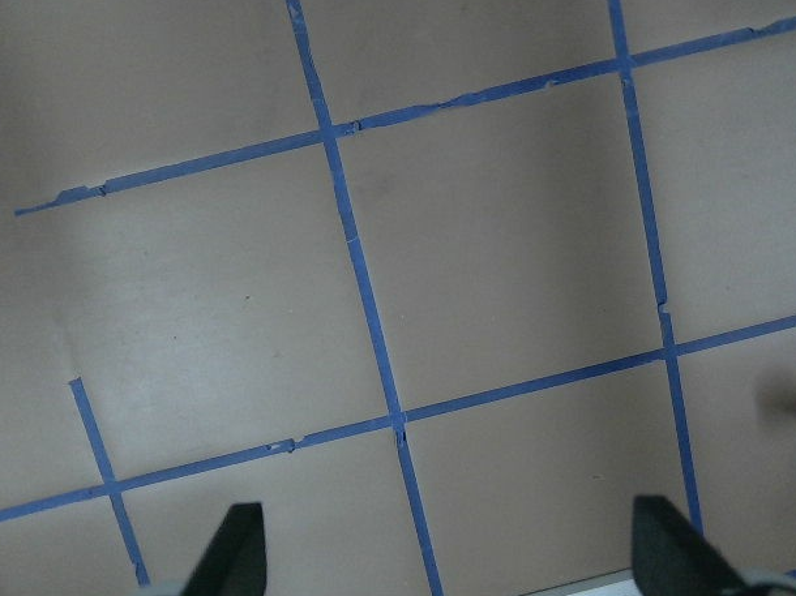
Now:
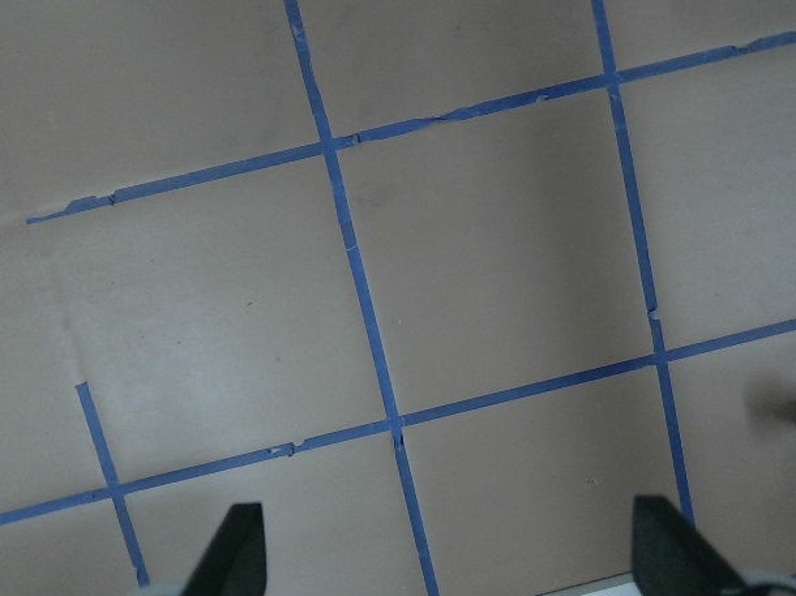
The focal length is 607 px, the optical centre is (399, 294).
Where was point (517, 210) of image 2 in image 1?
[524, 201]
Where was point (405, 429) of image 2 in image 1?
[407, 425]
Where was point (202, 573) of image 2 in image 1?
on the gripper
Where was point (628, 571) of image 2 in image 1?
[630, 568]
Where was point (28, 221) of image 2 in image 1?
[16, 212]
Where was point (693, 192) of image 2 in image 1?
[707, 181]
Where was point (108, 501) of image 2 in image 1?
[105, 498]
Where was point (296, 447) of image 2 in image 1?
[297, 444]
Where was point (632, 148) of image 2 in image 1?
[644, 135]
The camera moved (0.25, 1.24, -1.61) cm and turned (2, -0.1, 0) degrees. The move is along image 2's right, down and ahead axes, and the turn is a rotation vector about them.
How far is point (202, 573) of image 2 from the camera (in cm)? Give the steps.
In image 1: it moves with the camera, so can't triangulate
Depth by eye ≈ 11.4 cm
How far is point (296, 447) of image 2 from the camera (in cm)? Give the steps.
In image 1: (297, 444)
Lens distortion: small
With the camera's turn undone = (297, 444) rotated by (-2, 0.1, 0) degrees = (297, 467)
Parallax in y = 467 − 447 = 20 px
Pixels from centre = 467 − 294 = 173 px
Depth = (focal length × move down − pixels from centre × move ahead) / parallax = (607 × 1.24 − 173 × (-1.61)) / 20 = (752.68 − (-278.53)) / 20 = 1031.21 / 20 = 51.6 cm
